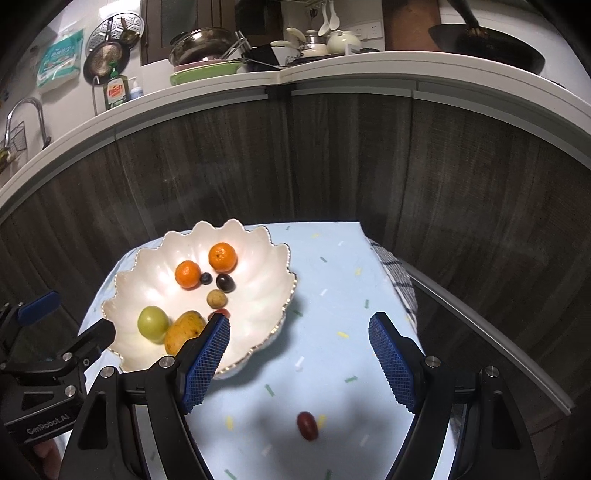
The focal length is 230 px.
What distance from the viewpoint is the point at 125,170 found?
15.31 inches

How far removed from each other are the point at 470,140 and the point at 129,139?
638mm

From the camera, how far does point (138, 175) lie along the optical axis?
0.41 m

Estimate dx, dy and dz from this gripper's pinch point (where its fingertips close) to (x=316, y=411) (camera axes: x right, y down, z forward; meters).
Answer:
(0.017, 0.126, 0.066)

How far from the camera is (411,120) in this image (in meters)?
0.28

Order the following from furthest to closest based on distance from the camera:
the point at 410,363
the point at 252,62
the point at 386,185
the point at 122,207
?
the point at 252,62
the point at 122,207
the point at 386,185
the point at 410,363

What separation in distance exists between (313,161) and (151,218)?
0.44 meters

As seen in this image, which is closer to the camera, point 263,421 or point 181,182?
point 263,421

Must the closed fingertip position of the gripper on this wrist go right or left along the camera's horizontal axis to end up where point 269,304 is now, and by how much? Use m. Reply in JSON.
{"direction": "left", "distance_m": 0.041}

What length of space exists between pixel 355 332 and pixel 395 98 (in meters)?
0.36

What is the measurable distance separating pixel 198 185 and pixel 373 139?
0.43m

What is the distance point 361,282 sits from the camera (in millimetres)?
330

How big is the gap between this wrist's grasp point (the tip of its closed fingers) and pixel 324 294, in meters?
0.20

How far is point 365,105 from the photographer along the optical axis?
1.097 feet

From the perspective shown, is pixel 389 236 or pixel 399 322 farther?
pixel 389 236

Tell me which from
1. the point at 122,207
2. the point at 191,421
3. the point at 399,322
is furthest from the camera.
the point at 122,207

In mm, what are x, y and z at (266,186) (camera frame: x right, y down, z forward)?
(-96, -199, 638)

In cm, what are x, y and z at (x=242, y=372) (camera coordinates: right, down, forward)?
(-6.7, 13.9, 23.7)

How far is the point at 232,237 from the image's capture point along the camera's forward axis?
36.9 cm

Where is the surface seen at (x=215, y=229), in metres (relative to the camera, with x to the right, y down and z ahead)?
(-0.144, -0.044, 0.374)

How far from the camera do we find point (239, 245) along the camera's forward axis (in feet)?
1.20

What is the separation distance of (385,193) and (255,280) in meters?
0.28

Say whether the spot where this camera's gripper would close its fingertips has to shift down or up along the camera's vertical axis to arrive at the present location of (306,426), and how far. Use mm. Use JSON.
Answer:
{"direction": "down", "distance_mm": 128}

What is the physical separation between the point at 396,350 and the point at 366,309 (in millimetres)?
222

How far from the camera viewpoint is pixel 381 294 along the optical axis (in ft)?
1.00

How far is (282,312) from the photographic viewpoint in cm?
23.5

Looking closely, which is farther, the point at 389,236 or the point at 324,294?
the point at 389,236
